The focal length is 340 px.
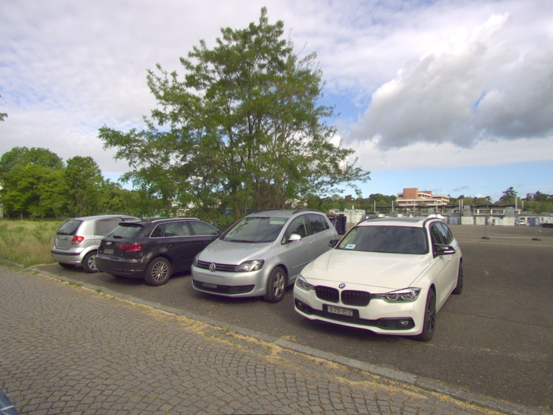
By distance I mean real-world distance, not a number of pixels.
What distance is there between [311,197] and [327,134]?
4654 mm

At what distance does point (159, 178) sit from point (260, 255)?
7.06m

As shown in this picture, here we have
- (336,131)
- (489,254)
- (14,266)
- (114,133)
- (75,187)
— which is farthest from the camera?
(75,187)

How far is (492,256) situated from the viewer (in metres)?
12.1

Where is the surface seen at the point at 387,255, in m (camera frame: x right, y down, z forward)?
(1.58, 0.66, 5.04)

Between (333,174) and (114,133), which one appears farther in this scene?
(333,174)

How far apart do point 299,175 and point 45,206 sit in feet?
204

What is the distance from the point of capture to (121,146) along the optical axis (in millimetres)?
13129

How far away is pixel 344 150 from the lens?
19.0 metres

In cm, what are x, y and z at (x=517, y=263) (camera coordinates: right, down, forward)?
(696, 155, 1051)

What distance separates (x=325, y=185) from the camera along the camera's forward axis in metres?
20.3

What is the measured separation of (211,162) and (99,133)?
4.44m

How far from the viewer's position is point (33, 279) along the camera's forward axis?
8.35m

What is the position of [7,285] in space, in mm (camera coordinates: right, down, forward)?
(-6027, 1697, 7325)

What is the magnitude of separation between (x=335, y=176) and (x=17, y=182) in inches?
2743

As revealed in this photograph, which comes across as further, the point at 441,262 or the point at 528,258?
the point at 528,258

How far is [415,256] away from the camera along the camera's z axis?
488 cm

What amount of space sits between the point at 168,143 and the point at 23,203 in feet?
221

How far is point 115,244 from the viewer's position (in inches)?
275

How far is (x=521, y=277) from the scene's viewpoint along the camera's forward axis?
8289 millimetres

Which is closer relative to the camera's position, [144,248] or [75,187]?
[144,248]

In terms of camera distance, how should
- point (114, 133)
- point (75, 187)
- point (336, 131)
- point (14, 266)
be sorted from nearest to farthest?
1. point (14, 266)
2. point (114, 133)
3. point (336, 131)
4. point (75, 187)

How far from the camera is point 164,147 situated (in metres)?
14.2
